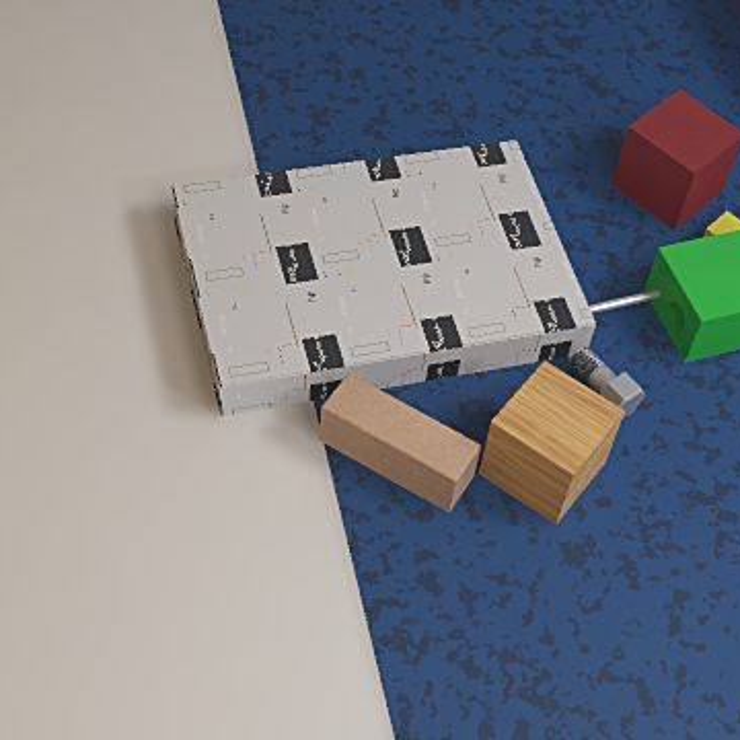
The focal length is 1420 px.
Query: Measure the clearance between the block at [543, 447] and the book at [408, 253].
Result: about 4cm
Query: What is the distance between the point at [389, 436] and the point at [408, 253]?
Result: about 14cm
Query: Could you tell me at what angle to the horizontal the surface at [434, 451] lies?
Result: about 0 degrees
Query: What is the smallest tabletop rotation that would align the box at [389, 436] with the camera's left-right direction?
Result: about 32 degrees
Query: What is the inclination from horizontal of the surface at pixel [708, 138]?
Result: about 0 degrees
